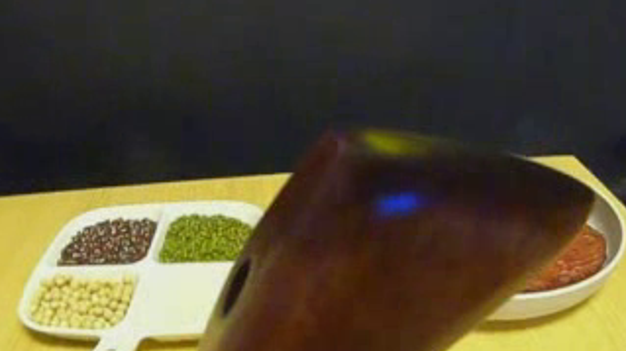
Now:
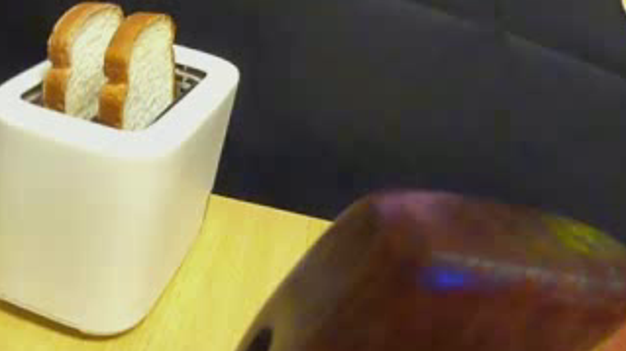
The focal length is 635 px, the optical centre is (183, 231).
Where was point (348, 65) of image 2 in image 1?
[82, 29]
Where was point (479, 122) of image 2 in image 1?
[251, 38]
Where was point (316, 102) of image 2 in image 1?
[85, 74]
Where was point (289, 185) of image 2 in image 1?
[87, 168]
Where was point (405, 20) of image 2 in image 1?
out of view
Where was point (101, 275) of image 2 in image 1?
out of view
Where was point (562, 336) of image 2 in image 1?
on the gripper
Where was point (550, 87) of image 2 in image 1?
out of view
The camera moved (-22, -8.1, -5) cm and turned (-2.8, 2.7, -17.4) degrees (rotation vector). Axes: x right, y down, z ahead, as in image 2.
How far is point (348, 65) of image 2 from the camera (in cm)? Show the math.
Same point in image 1: (82, 29)
Lens distortion: too large to triangulate
Depth ≈ 62.2 cm
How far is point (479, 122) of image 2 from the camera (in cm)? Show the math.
Same point in image 1: (251, 38)
Lens distortion: too large to triangulate
Depth ≈ 63.2 cm
